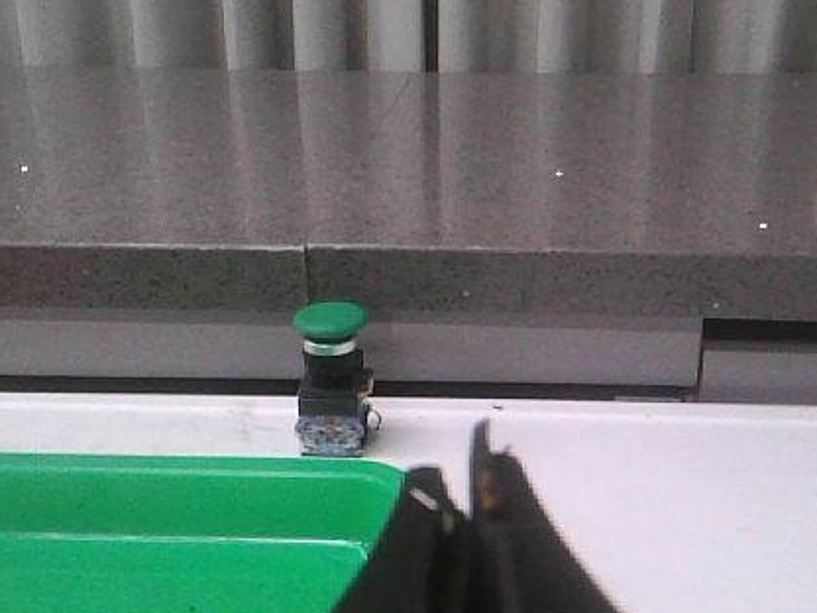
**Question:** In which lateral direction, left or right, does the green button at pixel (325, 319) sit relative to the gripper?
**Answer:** left

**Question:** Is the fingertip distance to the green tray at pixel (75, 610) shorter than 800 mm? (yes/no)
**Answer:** yes

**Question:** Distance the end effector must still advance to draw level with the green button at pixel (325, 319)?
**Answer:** approximately 356 mm

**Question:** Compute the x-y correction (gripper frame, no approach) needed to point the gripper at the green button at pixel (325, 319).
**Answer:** 69 mm to the left, then 125 mm down

